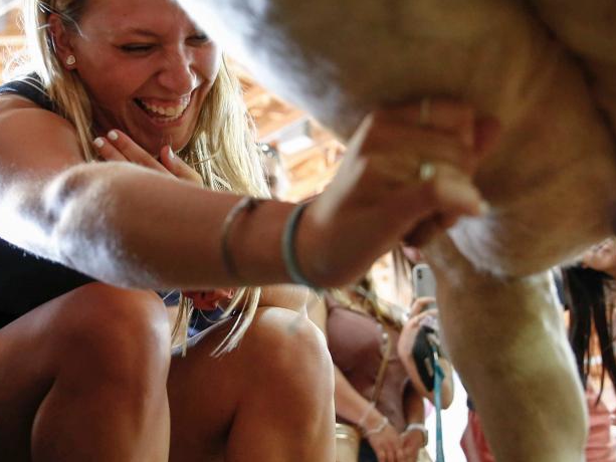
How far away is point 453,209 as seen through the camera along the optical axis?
581mm

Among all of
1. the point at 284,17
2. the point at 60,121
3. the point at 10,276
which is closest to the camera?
the point at 284,17

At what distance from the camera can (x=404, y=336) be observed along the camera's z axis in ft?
7.90

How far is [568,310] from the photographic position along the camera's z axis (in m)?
2.08

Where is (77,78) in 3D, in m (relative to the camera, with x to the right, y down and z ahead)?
(-0.25, -0.17, 1.23)

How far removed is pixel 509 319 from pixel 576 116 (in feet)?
0.74

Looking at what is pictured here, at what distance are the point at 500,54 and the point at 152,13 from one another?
649 millimetres

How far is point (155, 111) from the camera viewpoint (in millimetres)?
1236

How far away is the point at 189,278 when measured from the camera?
0.66 metres

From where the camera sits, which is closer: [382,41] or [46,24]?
[382,41]

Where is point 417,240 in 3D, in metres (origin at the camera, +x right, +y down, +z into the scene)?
(0.06, 0.01, 0.61)

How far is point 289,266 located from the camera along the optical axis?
619mm

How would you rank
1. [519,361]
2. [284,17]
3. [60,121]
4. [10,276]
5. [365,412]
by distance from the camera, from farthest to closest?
1. [365,412]
2. [10,276]
3. [60,121]
4. [519,361]
5. [284,17]

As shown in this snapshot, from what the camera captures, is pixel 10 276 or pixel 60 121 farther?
pixel 10 276

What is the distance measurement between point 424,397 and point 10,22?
393cm

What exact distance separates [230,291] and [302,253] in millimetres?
609

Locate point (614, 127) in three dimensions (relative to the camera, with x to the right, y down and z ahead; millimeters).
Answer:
(186, -63, 693)

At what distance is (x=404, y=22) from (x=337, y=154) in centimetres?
759

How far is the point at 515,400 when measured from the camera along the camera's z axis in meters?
0.85

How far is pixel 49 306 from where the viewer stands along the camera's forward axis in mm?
1131

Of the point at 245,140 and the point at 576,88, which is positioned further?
the point at 245,140

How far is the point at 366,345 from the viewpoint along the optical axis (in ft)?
8.34

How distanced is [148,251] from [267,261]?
3.0 inches
